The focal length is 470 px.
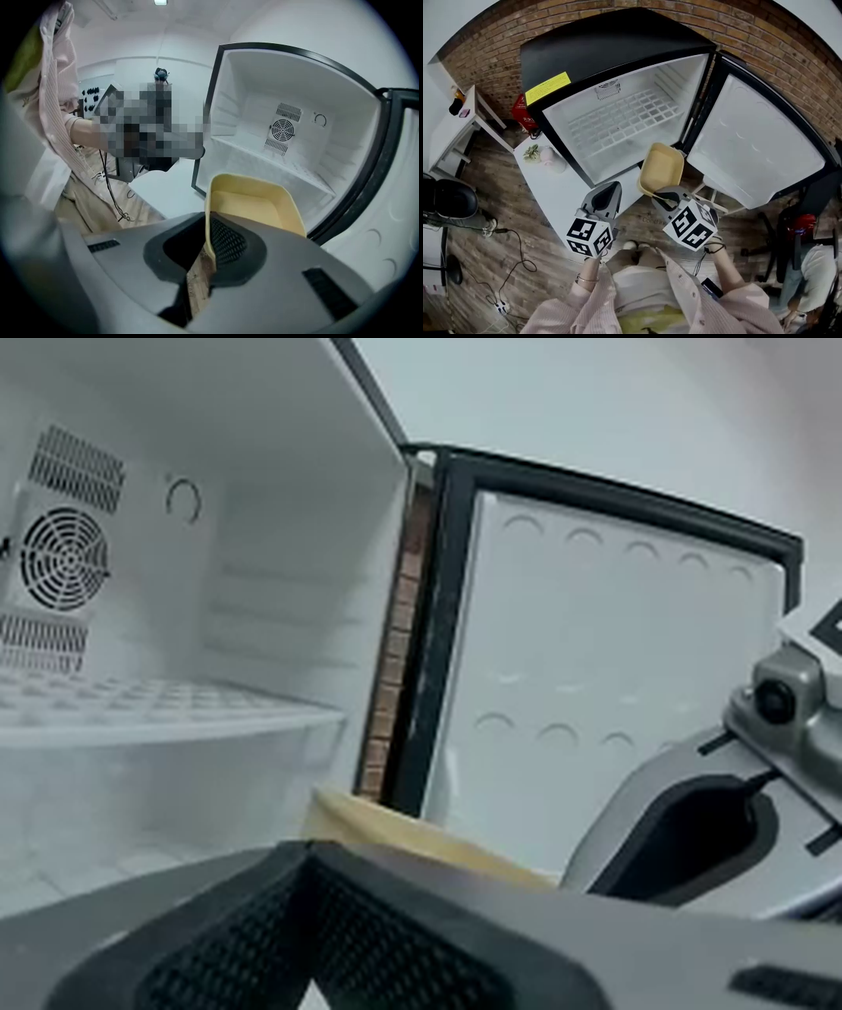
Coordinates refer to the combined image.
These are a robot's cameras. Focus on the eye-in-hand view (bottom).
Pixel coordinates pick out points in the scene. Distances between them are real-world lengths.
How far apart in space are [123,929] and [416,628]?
359 mm

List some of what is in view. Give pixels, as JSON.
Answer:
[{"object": "container", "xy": [388, 832]}]

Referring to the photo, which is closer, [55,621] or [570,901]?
[570,901]

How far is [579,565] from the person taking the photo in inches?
17.16

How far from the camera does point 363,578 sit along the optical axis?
16.51 inches

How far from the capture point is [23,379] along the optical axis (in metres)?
0.213

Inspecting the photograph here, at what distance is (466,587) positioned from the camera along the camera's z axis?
1.359 feet

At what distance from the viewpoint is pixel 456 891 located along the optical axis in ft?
0.300

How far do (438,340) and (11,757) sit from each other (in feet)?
3.493

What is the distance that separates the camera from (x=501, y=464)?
411 mm

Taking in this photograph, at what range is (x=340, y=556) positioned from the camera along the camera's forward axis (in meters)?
0.424

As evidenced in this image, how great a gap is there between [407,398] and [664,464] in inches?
41.41

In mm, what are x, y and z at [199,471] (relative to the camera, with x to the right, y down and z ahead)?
(-217, -203, 409)

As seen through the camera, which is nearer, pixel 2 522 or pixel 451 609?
pixel 2 522

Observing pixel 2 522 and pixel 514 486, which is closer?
pixel 2 522

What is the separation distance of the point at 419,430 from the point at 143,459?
0.665m

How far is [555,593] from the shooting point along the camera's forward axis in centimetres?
43.2

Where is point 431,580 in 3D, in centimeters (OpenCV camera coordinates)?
(1.1, -7.9, 40.6)
